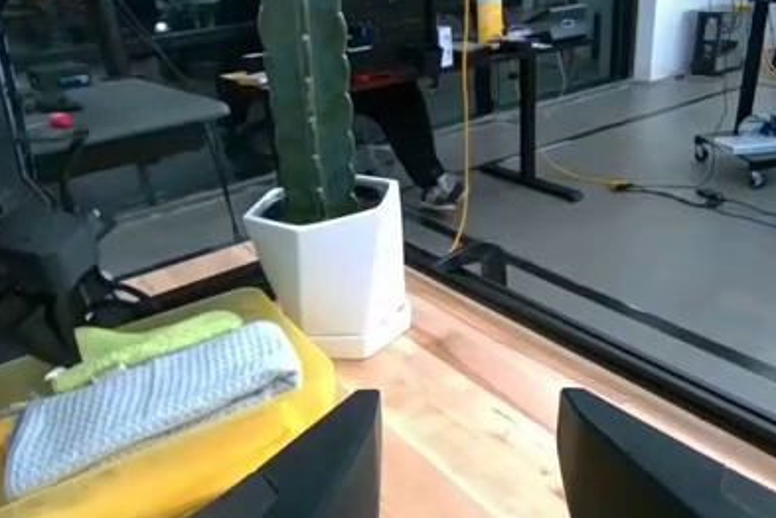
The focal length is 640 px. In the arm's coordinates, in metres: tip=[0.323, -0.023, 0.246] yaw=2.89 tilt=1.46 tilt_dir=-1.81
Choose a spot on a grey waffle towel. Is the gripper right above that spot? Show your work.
Grey waffle towel: at (192, 386)
Spot straight below the gripper: below the picture
Error right in the picture: about -0.190 m
Error up in the picture: about 0.291 m
Picture right, in the arm's axes = (cos(yaw), sin(yaw)) = (cos(2.89), sin(2.89)) = (-0.969, 0.249)
Picture up, in the arm's axes = (-sin(yaw), cos(yaw)) = (-0.249, -0.969)
Move = error right * picture right + error up * picture up = -0.190 * (-0.969, 0.249) + 0.291 * (-0.249, -0.969) = (0.112, -0.329) m
Target = tip + move = (0.323, -0.023) + (0.112, -0.329) = (0.435, -0.352) m
Distance to move = sqrt(0.112^2 + (-0.329)^2) = 0.348 m
Lined up (within 0.02 m)? 0.348 >= 0.02, so no
